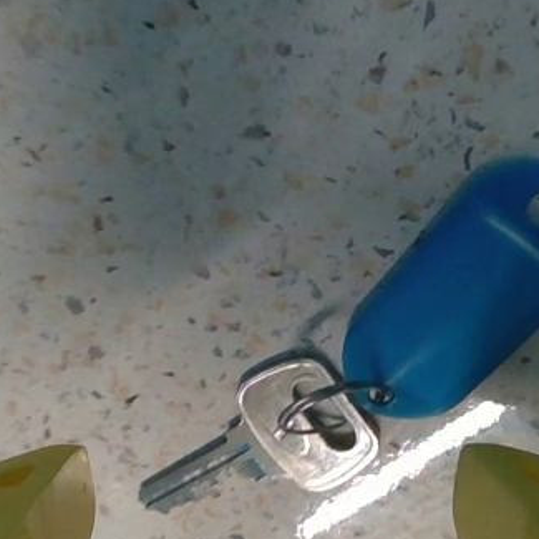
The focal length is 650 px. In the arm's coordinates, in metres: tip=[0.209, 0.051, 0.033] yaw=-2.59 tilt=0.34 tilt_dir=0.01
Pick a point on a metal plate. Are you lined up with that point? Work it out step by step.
Metal plate: at (320, 466)
Where the gripper would land: (307, 403)
Error right in the image ≈ 0.002 m
Error up in the image ≈ -0.013 m
Image right, in the arm's axes = (cos(yaw), sin(yaw)) = (cos(-2.59), sin(-2.59)) = (-0.852, -0.524)
Image up, in the arm's axes = (-sin(yaw), cos(yaw)) = (0.524, -0.852)
Move = error right * image right + error up * image up = 0.002 * (-0.852, -0.524) + (-0.013) * (0.524, -0.852) = (-0.009, 0.010) m
Target = tip + move = (0.209, 0.051) + (-0.009, 0.010) = (0.200, 0.061) m
Length of the move = sqrt((-0.009)^2 + 0.010^2) = 0.013 m
Lined up (within 0.02 m)? 0.013 < 0.02, so yes
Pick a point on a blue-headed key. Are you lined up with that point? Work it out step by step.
Blue-headed key: at (516, 239)
Where the gripper would land: (307, 403)
Error right in the image ≈ 0.031 m
Error up in the image ≈ 0.033 m
Image right, in the arm's axes = (cos(yaw), sin(yaw)) = (cos(-2.59), sin(-2.59)) = (-0.852, -0.524)
Image up, in the arm's axes = (-sin(yaw), cos(yaw)) = (0.524, -0.852)
Move = error right * image right + error up * image up = 0.031 * (-0.852, -0.524) + 0.033 * (0.524, -0.852) = (-0.009, -0.044) m
Target = tip + move = (0.209, 0.051) + (-0.009, -0.044) = (0.200, 0.007) m
Length of the move = sqrt((-0.009)^2 + (-0.044)^2) = 0.045 m
Lined up (within 0.02 m)? 0.045 >= 0.02, so no
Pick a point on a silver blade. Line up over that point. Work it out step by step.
Silver blade: at (178, 486)
Where the gripper would land: (307, 403)
Error right in the image ≈ -0.027 m
Error up in the image ≈ -0.025 m
Image right, in the arm's axes = (cos(yaw), sin(yaw)) = (cos(-2.59), sin(-2.59)) = (-0.852, -0.524)
Image up, in the arm's axes = (-sin(yaw), cos(yaw)) = (0.524, -0.852)
Move = error right * image right + error up * image up = -0.027 * (-0.852, -0.524) + (-0.025) * (0.524, -0.852) = (0.010, 0.035) m
Target = tip + move = (0.209, 0.051) + (0.010, 0.035) = (0.219, 0.086) m
Length of the move = sqrt(0.010^2 + 0.035^2) = 0.036 m
Lined up before the move (within 0.02 m)? 0.036 >= 0.02, so no
